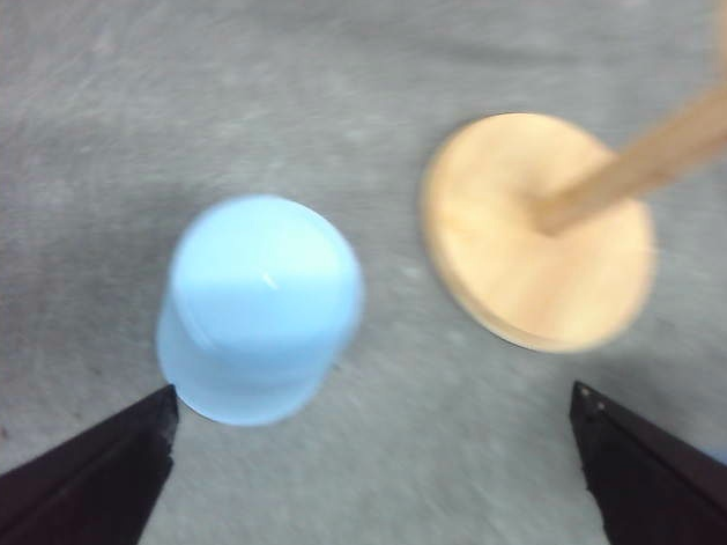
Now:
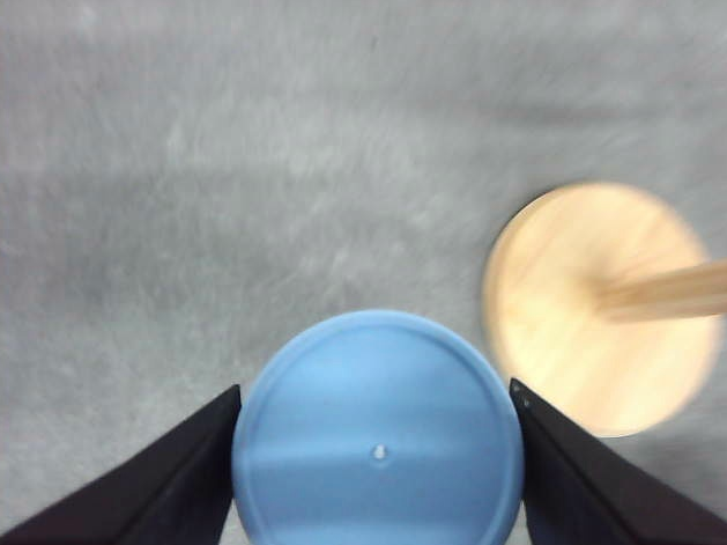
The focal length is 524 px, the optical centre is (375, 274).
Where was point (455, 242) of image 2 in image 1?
[392, 158]
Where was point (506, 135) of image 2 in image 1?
[439, 67]
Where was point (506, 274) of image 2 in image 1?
[442, 185]
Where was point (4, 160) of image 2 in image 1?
out of view
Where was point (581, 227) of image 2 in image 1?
[513, 147]
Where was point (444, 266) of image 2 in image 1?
[381, 180]
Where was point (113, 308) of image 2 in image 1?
[27, 197]
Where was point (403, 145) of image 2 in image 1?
[339, 67]
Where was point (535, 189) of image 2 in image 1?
[468, 116]
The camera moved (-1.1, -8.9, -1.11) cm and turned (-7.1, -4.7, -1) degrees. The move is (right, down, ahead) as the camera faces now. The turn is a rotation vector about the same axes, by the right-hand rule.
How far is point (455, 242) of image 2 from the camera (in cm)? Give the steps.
Same point in image 1: (392, 158)
Lens distortion: small
Without the rotation = (392, 158) rotated by (7.1, 4.7, 1) degrees = (439, 87)
Disparity in y = 87 − 242 = -155 px
Pixels from centre = 87 − 274 = -187 px
Depth = (focal length × move down − pixels from centre × move ahead) / disparity = (524 × (-8.9) − (-187) × (-1.11)) / (-155) = (-4663.6 − 207.57) / (-155) = -4871.17 / (-155) = 31.4 cm
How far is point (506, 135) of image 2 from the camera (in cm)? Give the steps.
Same point in image 1: (439, 67)
Lens distortion: small
Without the rotation = (439, 67) rotated by (7.1, 4.7, 1) degrees = (493, -14)
Disparity in y = -14 − 135 = -149 px
Pixels from centre = -14 − 274 = -288 px
Depth = (focal length × move down − pixels from centre × move ahead) / disparity = (524 × (-8.9) − (-288) × (-1.11)) / (-149) = (-4663.6 − 319.68) / (-149) = -4983.28 / (-149) = 33.4 cm
